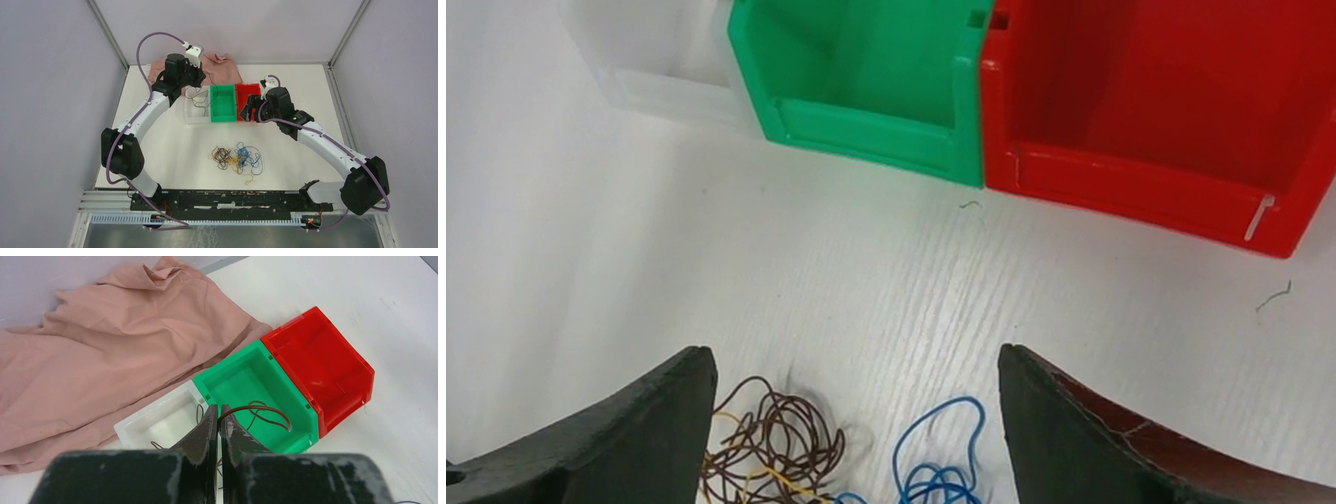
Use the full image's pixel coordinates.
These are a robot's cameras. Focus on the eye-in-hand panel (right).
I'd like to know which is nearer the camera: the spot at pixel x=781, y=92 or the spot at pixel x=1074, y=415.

The nearer one is the spot at pixel x=1074, y=415.

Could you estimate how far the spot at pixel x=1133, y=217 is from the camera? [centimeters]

Around 27 centimetres.

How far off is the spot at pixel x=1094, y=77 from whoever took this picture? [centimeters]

I'd say 30 centimetres.

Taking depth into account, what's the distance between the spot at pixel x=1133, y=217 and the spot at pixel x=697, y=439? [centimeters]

20 centimetres or so.

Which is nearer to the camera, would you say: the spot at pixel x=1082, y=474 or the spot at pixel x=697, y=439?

That's the spot at pixel x=1082, y=474.

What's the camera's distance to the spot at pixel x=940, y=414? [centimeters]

Roughly 32 centimetres.

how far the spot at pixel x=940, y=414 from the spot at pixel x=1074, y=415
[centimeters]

Looks like 23 centimetres.

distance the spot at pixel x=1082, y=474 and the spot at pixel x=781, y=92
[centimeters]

Looks like 27 centimetres.

